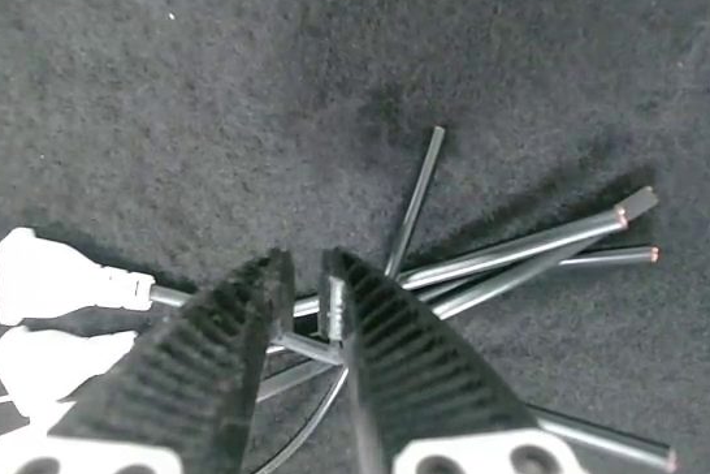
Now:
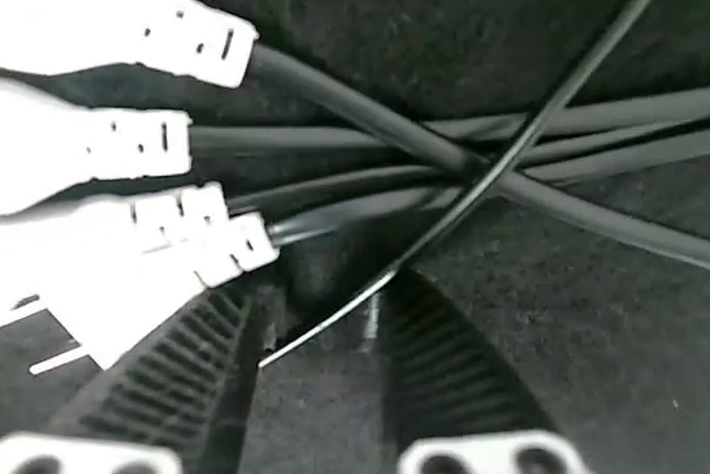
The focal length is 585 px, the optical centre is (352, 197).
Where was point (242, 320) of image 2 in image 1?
on the gripper
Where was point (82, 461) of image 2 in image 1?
on the gripper
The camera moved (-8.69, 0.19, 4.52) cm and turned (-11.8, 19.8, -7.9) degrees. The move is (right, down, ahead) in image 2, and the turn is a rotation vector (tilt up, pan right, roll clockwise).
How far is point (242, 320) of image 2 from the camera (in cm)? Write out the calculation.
Same point in image 1: it moves with the camera, so can't triangulate
Estimated depth ≈ 10.5 cm
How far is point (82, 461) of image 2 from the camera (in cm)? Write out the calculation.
Same point in image 1: it moves with the camera, so can't triangulate
Estimated depth ≈ 7.4 cm
